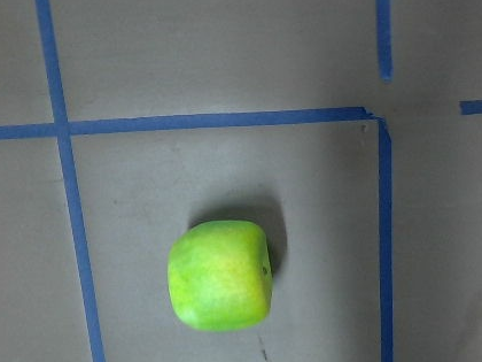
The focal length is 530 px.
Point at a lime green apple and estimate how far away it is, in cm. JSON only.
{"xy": [218, 270], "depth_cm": 34.8}
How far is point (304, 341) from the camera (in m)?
0.44
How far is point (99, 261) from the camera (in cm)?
41.9
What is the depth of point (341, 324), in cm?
43.4
